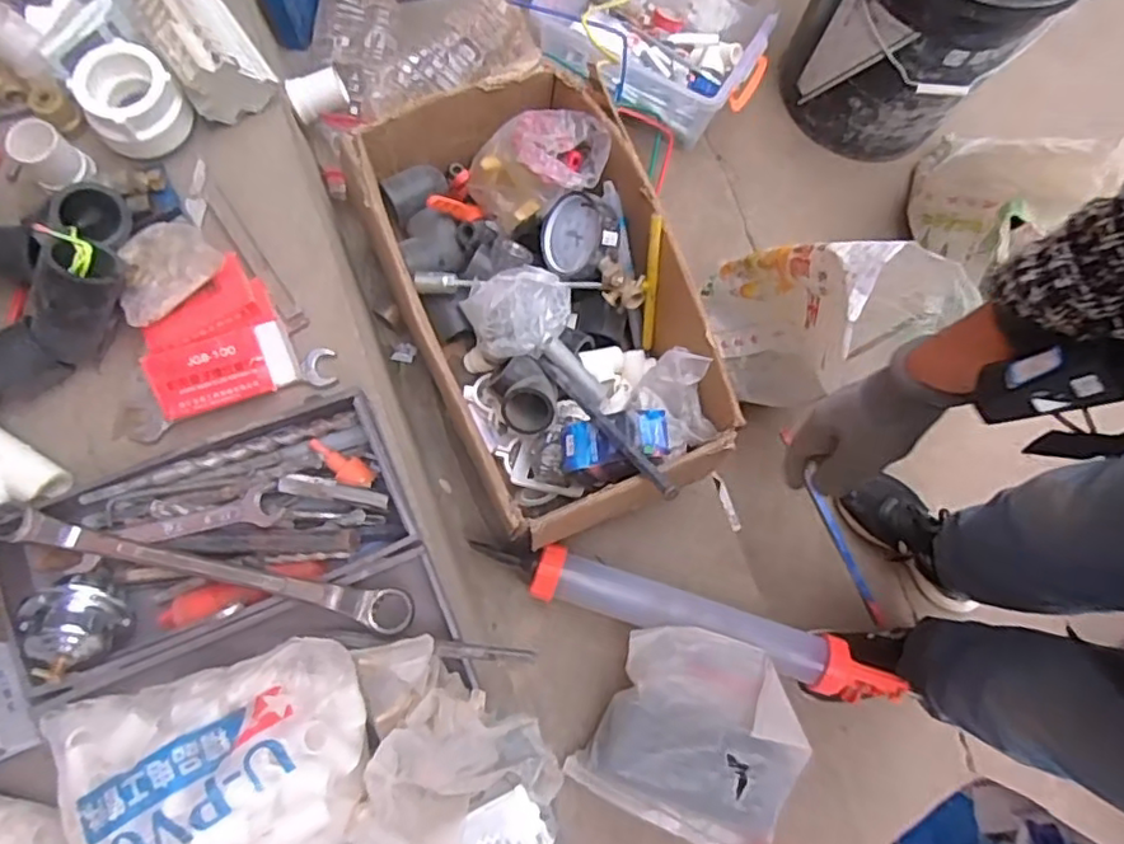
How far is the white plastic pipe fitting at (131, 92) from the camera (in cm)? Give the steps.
Endpoints: (96, 46), (168, 154)
Real size: about 12.6 cm
Apparent size = sqrt((168 - 96)^2 + (154 - 46)^2) = 130 px
Focal length: about 730 px
Distance from the camera = focal length * real size / apparent size = 730 * 12.6 / 130 = 70.8 cm
